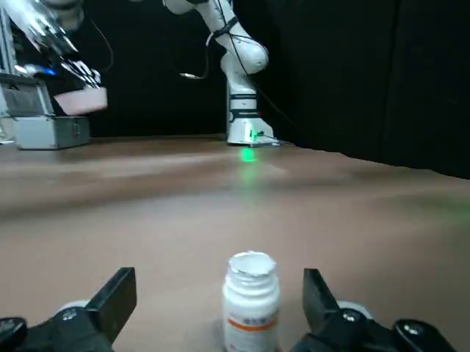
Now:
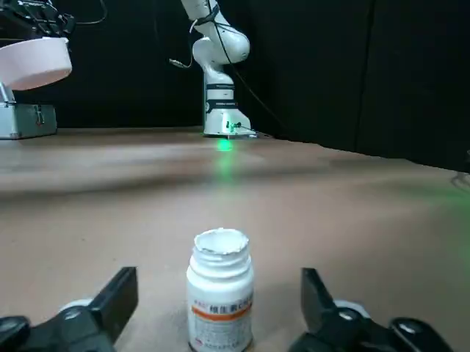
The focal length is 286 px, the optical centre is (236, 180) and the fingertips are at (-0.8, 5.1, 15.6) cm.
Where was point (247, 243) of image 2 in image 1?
[274, 266]
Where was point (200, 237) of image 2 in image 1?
[235, 260]
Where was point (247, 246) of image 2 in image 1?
[274, 269]
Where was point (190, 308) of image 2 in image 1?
[226, 319]
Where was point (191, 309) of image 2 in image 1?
[227, 320]
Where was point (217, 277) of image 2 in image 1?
[249, 294]
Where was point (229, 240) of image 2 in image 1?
[259, 264]
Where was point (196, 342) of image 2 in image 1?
[231, 347]
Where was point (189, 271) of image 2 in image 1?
[226, 288]
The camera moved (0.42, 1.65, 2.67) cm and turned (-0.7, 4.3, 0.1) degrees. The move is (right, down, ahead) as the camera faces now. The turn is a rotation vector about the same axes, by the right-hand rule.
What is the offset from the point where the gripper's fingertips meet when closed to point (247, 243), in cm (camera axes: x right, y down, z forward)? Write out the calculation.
Match in image 1: (274, 266)
Lens distortion: small
With the camera's turn undone = (274, 266) rotated by (0.7, -4.3, -0.1) degrees = (252, 262)
Parallax in y = 262 − 243 = 19 px
Pixels from centre = 262 − 180 = 82 px
Depth = (focal length × move down − pixels from centre × move ahead) ÷ parallax = (286 × 1.65 − 82 × 2.67) ÷ 19 = (471.9 − 218.94) ÷ 19 = 252.96 ÷ 19 = 13.3 cm
Right of the camera = (x − centre x) × depth ÷ focal length = (247 − 236) × 13.3 ÷ 286 = 0.5 cm
Down from the camera = (y − centre y) × depth ÷ focal length = (243 − 180) × 13.3 ÷ 286 = 2.9 cm
Offset = (right, down, depth) − fingertips = (0.5, 2.9, 13.3) − (-0.8, 5.1, 15.6) = (1.3, -2.2, -2.3) cm
If I closed now, would that point be between the fingertips? no
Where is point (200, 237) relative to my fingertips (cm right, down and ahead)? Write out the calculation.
Match in image 1: (235, 260)
Lens distortion: small
With the camera's turn undone = (235, 260) rotated by (0.7, -4.3, -0.1) degrees = (214, 257)
Parallax in y = 257 − 237 = 20 px
Pixels from centre = 257 − 180 = 77 px
Depth = (focal length × move down − pixels from centre × move ahead) ÷ parallax = (286 × 1.65 − 77 × 2.67) ÷ 20 = (471.9 − 205.59) ÷ 20 = 266.31 ÷ 20 = 13.3 cm
Right of the camera = (x − centre x) × depth ÷ focal length = (200 − 236) × 13.3 ÷ 286 = -1.7 cm
Down from the camera = (y − centre y) × depth ÷ focal length = (237 − 180) × 13.3 ÷ 286 = 2.7 cm
Offset = (right, down, depth) − fingertips = (-1.7, 2.7, 13.3) − (-0.8, 5.1, 15.6) = (-0.9, -2.4, -2.3) cm
If I closed now, would that point be between the fingertips? no
